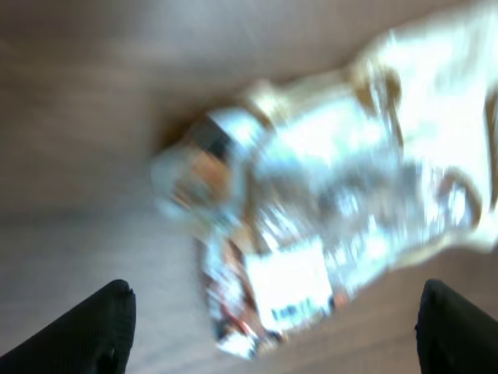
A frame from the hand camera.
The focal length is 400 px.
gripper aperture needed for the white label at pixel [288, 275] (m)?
0.039 meters
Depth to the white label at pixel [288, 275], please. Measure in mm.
196 millimeters
